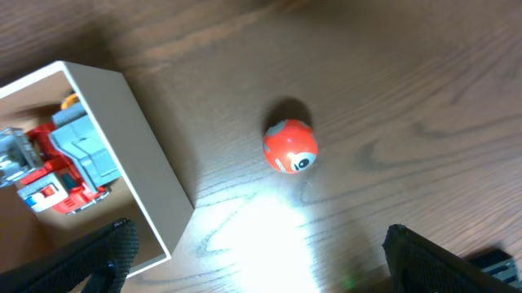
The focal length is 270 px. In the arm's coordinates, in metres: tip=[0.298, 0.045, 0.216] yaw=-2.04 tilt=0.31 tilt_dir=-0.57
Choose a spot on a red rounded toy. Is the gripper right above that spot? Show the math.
Red rounded toy: at (290, 147)
Spot straight below the gripper: (253, 151)
Error right in the image ≈ 0.037 m
Error up in the image ≈ 0.012 m
Image right, in the arm's axes = (cos(yaw), sin(yaw)) = (cos(-2.04), sin(-2.04)) = (-0.452, -0.892)
Image up, in the arm's axes = (-sin(yaw), cos(yaw)) = (0.892, -0.452)
Move = error right × image right + error up × image up = 0.037 × (-0.452, -0.892) + 0.012 × (0.892, -0.452) = (-0.006, -0.038) m
New position = tip + move = (0.298, 0.045) + (-0.006, -0.038) = (0.292, 0.007) m
Distance to move = √((-0.006)² + (-0.038)²) = 0.038 m
Lined up (within 0.02 m)? 0.038 ≥ 0.02, so no
